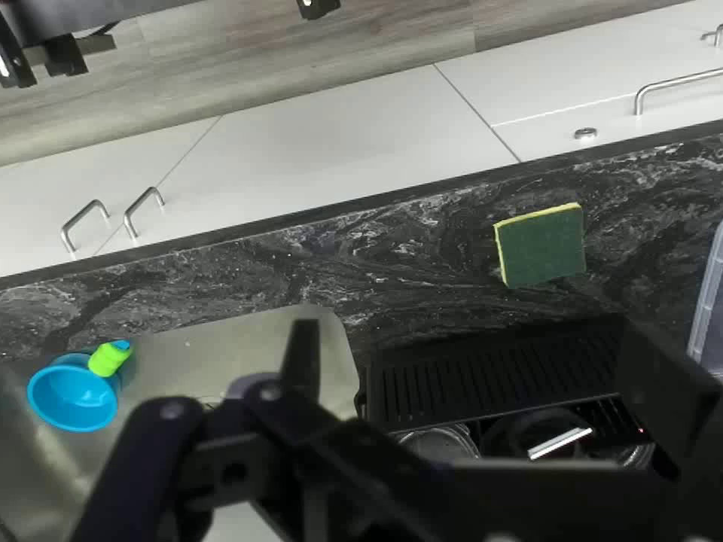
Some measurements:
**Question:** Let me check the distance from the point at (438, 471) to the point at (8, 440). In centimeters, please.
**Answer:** Straight line: 91.9 centimeters.

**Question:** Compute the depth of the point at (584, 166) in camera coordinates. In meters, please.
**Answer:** 0.508 meters, roughly.

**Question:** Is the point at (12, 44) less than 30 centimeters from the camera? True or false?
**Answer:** false

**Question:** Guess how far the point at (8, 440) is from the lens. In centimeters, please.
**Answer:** It's about 80.9 centimeters away.

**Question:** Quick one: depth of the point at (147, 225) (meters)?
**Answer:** The camera is 0.639 meters from the point at (147, 225).

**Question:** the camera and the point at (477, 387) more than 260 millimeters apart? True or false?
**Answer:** true

